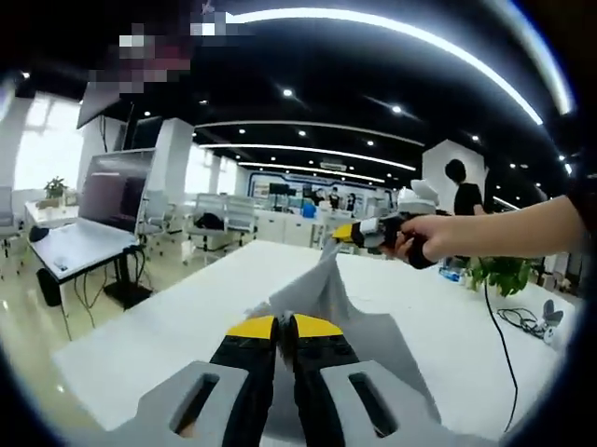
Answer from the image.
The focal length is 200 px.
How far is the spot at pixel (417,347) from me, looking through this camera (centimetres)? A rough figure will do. 31 cm
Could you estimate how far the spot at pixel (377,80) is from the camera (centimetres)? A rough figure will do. 206 cm
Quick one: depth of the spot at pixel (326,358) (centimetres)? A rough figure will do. 7 cm
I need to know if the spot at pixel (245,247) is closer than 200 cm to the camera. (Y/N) Y
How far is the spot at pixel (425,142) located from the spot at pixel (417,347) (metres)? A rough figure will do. 4.50 m
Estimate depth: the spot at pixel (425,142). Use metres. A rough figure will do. 3.30 m
